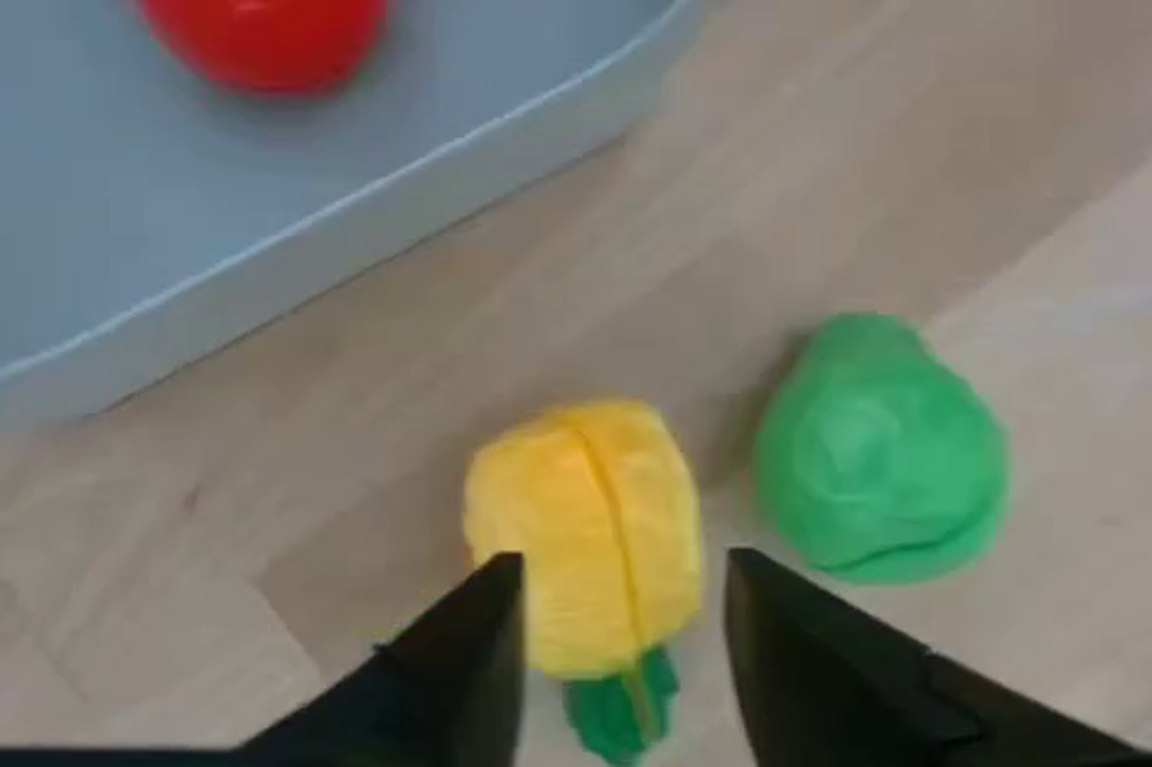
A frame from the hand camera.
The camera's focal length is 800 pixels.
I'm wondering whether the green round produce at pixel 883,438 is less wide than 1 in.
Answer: No.
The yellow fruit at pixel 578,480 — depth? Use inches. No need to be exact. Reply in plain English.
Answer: 6 in, roughly.
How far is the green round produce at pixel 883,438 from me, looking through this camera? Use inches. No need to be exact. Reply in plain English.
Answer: 6 in from the camera.
